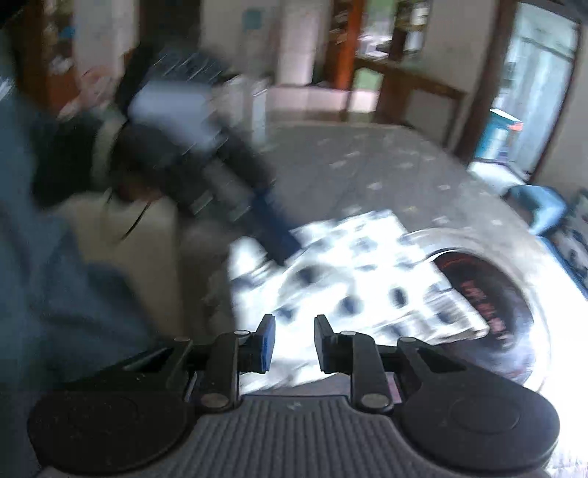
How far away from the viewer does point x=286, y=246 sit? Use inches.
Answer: 7 in.
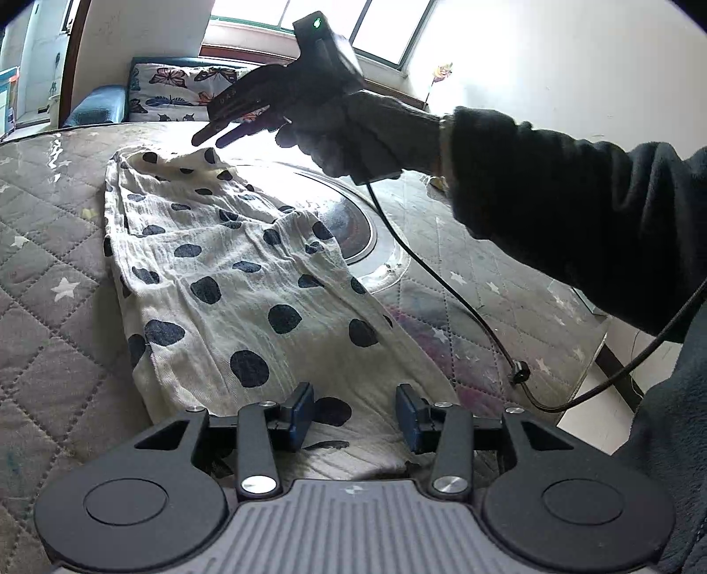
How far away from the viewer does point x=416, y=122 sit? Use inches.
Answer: 9 in.
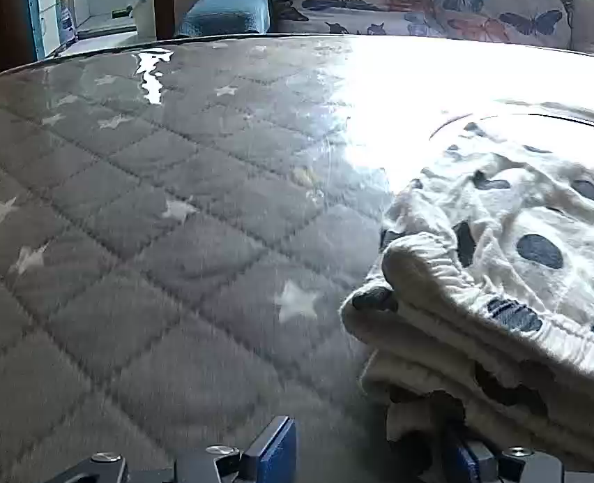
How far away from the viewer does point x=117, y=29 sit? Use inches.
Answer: 142 in.
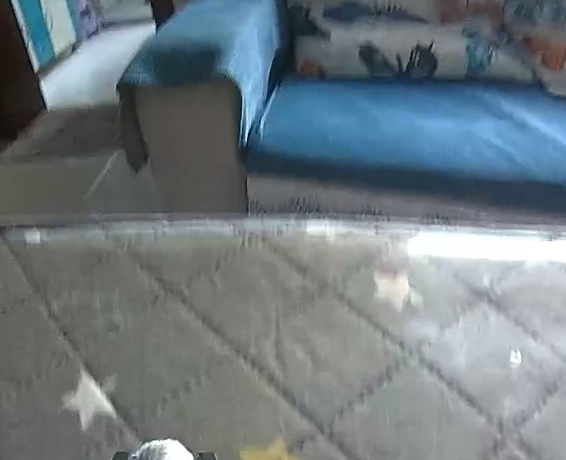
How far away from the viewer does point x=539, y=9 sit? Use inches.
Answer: 51 in.
